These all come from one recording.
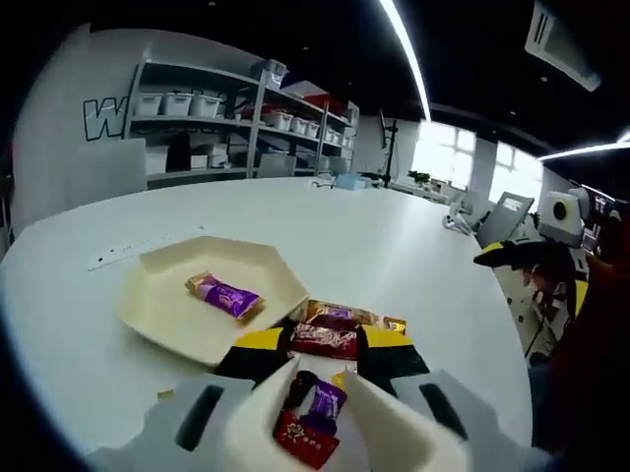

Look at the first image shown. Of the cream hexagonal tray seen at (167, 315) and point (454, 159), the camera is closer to the cream hexagonal tray seen at (167, 315).
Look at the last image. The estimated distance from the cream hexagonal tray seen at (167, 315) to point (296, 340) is 132 mm.
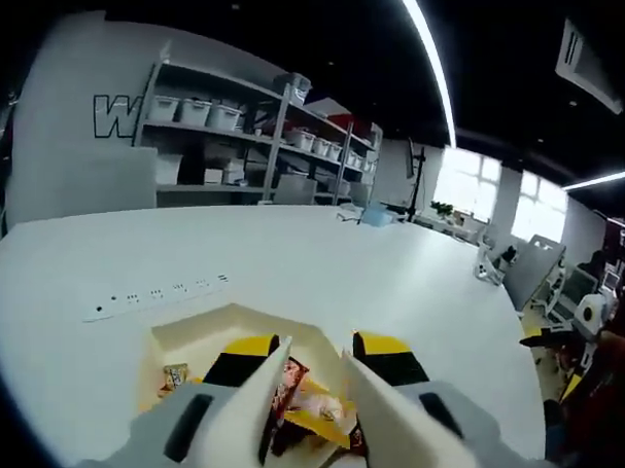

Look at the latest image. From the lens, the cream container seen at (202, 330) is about 204 mm away.
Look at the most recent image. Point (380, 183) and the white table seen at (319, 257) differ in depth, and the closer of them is the white table seen at (319, 257).
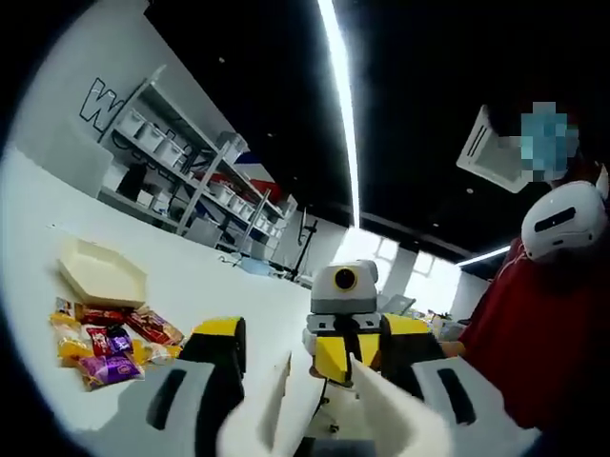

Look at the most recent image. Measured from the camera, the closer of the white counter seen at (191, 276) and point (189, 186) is the white counter seen at (191, 276).
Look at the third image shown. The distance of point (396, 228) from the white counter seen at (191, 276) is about 4811 mm.
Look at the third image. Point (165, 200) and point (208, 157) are 968 mm apart.
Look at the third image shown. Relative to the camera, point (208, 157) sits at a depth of 2645 mm.
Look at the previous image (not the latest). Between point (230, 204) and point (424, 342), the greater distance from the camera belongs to point (230, 204).
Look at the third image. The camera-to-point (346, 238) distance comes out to 5651 mm.
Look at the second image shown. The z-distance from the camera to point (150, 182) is 676 mm.
